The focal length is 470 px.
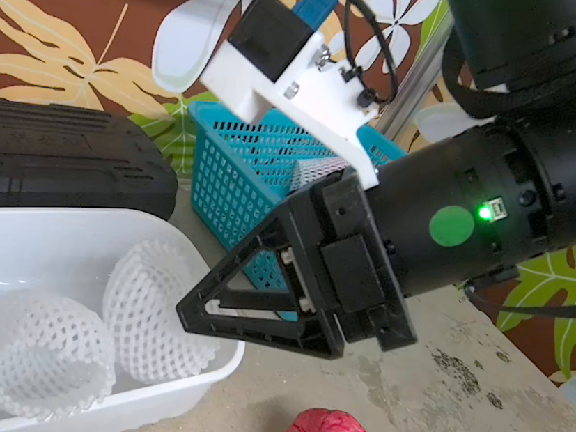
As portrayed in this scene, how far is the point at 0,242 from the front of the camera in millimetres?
306

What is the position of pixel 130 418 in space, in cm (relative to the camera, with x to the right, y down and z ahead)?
(-9.8, 11.9, 27.2)

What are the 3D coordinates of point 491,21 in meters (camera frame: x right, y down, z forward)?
(0.066, -0.061, 0.193)

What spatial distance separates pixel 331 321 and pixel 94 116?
0.374 m

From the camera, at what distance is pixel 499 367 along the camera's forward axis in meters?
0.617

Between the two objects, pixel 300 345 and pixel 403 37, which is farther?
pixel 403 37

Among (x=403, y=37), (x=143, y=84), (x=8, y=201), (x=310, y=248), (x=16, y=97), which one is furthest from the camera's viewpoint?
(x=403, y=37)

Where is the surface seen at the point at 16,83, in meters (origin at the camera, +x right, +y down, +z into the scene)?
(-0.274, -0.127, 0.438)

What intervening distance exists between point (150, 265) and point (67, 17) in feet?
1.006

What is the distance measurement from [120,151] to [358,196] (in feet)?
1.051

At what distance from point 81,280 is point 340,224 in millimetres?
264

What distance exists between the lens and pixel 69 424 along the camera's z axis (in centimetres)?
22.8

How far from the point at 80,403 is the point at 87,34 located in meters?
0.371

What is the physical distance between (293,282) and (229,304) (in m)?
0.064

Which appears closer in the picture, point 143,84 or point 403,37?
point 143,84

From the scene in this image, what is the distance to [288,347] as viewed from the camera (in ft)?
0.689

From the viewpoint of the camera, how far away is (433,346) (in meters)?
0.581

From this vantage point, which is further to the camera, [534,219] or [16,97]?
[16,97]

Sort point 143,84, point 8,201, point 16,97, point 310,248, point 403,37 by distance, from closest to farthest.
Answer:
point 310,248 < point 8,201 < point 16,97 < point 143,84 < point 403,37

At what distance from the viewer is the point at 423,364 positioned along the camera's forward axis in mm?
544

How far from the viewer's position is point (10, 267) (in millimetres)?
320

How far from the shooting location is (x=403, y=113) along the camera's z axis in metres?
0.860

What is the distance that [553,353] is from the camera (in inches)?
28.36
